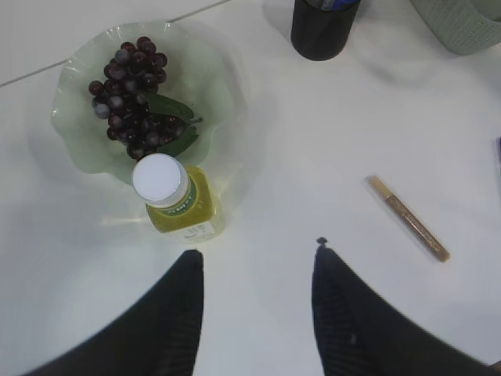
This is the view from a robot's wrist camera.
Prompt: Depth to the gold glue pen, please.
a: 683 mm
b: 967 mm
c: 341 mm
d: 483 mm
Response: d

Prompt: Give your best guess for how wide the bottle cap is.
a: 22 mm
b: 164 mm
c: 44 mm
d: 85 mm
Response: c

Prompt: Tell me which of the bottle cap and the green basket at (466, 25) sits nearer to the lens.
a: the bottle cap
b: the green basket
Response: a

